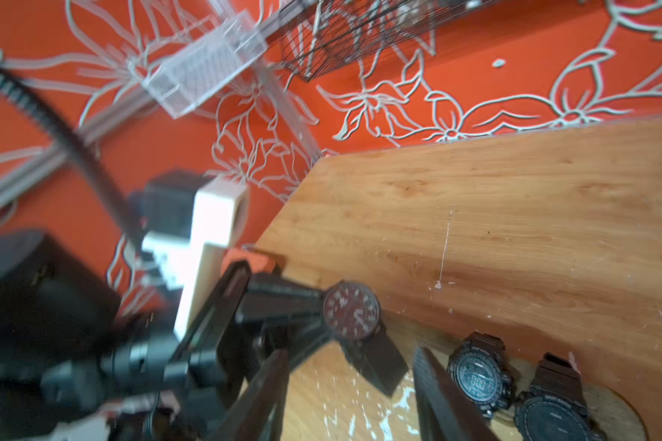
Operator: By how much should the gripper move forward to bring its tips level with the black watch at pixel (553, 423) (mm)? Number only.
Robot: 44
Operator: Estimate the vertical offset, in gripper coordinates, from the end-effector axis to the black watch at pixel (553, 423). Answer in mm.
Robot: down by 125
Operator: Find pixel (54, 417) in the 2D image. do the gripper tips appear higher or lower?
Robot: higher
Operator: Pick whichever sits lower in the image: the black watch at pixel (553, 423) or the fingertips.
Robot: the black watch at pixel (553, 423)
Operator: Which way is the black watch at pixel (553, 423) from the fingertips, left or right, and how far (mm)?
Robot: right by 151
